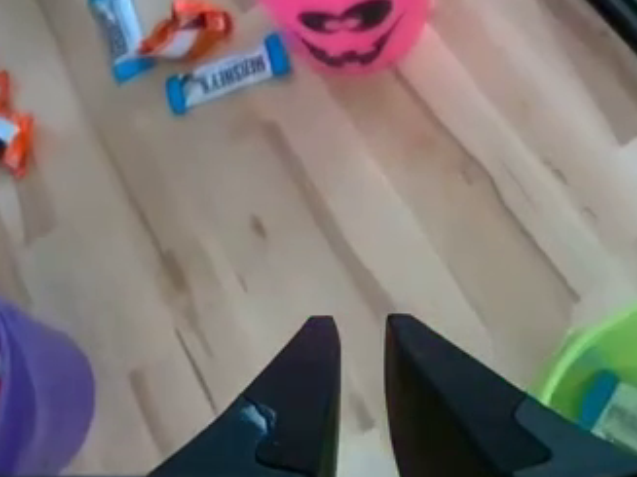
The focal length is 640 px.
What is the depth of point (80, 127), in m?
0.494
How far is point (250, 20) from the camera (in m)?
0.492
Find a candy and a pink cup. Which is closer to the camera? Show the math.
Candy: pixel (236, 71), depth: about 46.7 cm
Pink cup: pixel (349, 22), depth: about 38.6 cm
Depths: 38.6 < 46.7
Closer to the camera: pink cup
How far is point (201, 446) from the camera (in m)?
0.063
